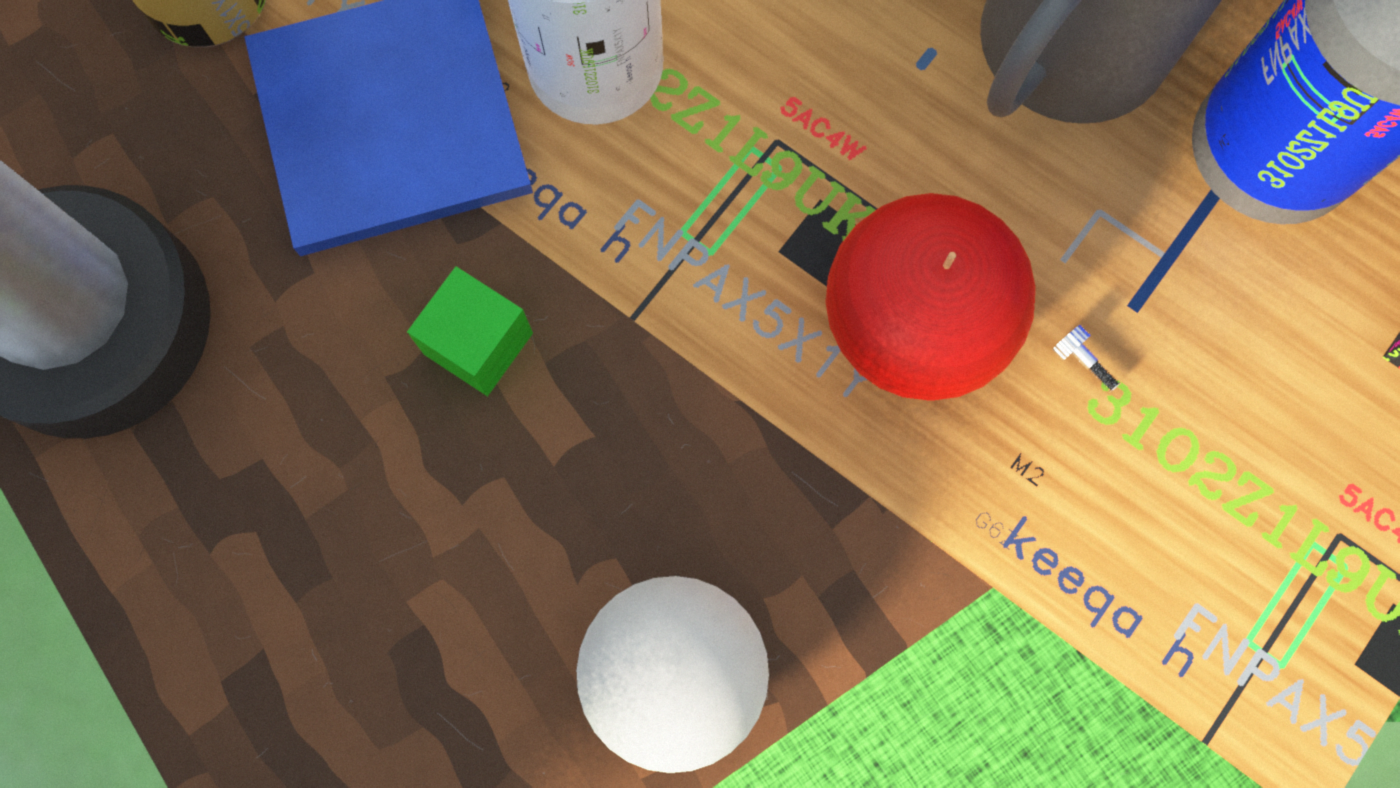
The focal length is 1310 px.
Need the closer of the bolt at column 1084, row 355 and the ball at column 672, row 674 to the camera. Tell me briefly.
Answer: The ball is nearer.
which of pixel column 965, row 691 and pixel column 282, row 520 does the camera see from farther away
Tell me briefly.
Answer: That's pixel column 965, row 691.
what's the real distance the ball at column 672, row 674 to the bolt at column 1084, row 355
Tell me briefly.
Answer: My estimate is 209 millimeters.
